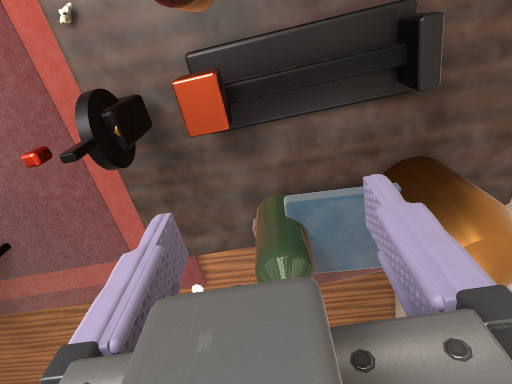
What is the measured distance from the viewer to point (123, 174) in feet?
1.864

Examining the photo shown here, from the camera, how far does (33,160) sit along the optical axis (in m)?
0.345

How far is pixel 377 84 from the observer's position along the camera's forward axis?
474 millimetres

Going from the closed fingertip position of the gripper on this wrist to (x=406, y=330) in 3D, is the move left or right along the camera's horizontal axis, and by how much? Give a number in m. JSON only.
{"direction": "right", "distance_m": 0.025}

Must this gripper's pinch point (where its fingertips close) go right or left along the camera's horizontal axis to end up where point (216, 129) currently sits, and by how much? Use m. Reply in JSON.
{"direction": "left", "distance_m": 0.061}

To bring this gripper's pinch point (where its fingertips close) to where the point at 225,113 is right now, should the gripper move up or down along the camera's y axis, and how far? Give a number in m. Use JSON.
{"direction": "up", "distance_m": 0.119}

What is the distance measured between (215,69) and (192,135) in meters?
0.093

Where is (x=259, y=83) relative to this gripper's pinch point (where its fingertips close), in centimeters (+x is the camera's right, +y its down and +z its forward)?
(-0.2, -16.7, 28.0)

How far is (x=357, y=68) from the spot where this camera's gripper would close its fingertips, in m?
0.351

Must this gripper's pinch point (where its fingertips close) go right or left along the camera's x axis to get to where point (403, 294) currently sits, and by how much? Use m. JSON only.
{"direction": "right", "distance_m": 0.046}

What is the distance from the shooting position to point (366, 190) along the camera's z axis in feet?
0.467

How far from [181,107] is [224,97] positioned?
2.37 inches

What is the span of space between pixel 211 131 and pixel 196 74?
0.246 feet

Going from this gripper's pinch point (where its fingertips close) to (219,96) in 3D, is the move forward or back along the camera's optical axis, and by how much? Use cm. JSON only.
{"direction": "forward", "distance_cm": 24.4}

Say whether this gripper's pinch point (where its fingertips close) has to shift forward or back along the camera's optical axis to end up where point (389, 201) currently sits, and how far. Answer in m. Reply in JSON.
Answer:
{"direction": "back", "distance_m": 0.035}

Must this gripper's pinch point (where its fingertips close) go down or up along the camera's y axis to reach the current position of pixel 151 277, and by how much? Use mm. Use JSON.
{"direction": "down", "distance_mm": 20}

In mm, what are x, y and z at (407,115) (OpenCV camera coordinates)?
(250, -126, 508)

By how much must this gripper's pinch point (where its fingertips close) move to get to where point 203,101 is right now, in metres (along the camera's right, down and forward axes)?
(-0.076, -0.132, 0.247)

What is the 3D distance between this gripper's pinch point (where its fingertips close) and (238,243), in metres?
0.492

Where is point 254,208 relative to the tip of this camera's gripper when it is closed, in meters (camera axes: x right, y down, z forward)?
(-0.010, 0.019, 0.440)
